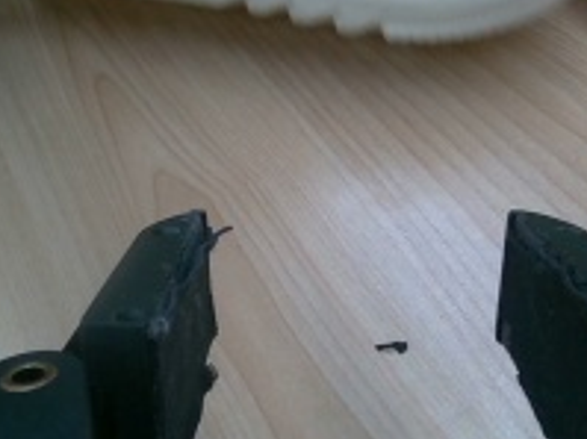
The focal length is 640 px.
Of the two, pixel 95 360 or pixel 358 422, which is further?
pixel 358 422

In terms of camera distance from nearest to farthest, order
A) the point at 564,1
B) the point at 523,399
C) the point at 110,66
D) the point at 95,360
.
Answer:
the point at 95,360 → the point at 523,399 → the point at 564,1 → the point at 110,66

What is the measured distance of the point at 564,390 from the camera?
0.083 m

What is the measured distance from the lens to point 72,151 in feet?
0.794

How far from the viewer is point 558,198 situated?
7.70 inches

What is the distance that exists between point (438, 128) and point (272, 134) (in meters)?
0.057

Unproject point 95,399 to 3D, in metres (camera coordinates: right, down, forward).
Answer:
(-0.023, 0.021, 0.075)

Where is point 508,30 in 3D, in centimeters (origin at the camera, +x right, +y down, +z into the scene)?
(7.9, -6.9, 23.3)

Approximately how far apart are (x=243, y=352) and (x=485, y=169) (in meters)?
0.096

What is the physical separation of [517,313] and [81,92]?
0.685 feet

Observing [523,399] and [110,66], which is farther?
[110,66]

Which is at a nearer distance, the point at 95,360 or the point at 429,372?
the point at 95,360

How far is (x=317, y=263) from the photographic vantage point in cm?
19.9

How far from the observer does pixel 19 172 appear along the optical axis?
0.241 metres

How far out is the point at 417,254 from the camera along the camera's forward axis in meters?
0.195

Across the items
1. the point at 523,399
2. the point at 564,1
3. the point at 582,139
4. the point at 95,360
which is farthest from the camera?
the point at 564,1

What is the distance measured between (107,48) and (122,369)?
219mm

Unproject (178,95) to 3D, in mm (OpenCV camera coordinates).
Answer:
(-44, -47, 245)

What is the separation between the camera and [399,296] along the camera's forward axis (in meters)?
0.189

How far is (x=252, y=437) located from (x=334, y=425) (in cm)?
2.3

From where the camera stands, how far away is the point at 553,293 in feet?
0.281

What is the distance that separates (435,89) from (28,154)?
153mm

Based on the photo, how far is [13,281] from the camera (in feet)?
0.713
